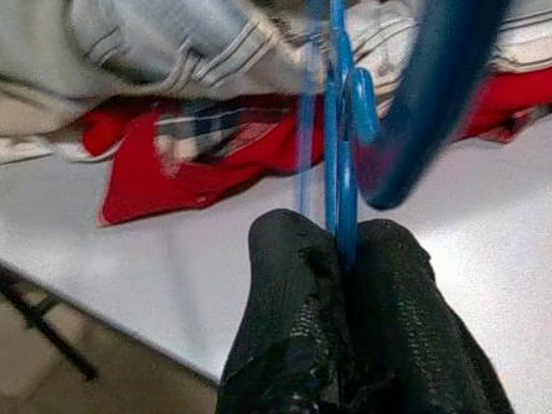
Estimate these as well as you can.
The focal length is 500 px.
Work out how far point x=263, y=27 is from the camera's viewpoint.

~22.5 cm.

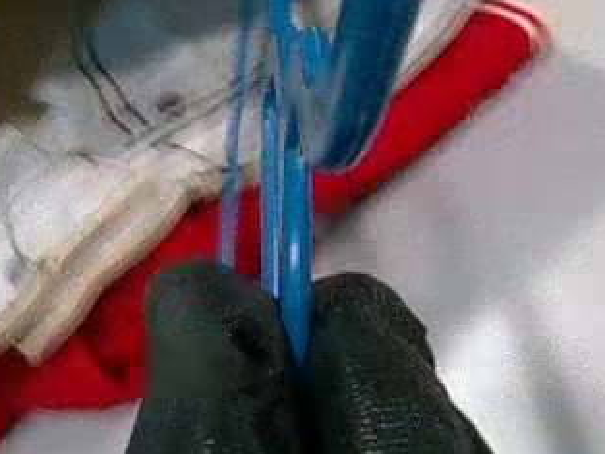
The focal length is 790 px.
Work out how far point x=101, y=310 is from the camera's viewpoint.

~21.5 cm.

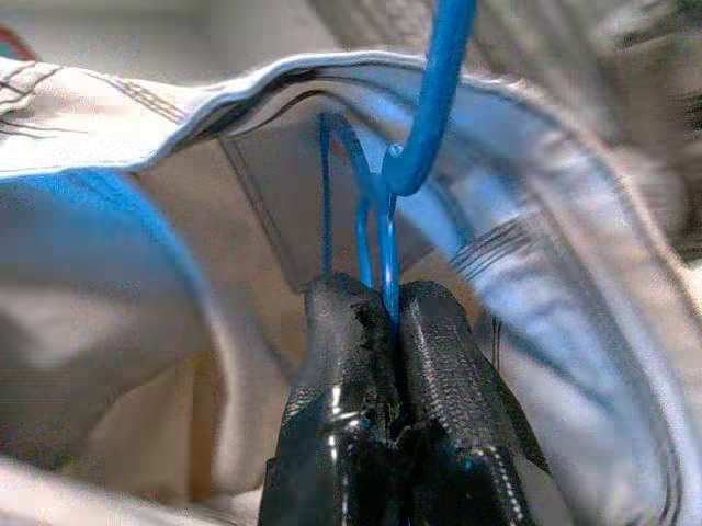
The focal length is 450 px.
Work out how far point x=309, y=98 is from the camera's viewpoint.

~11.9 cm.

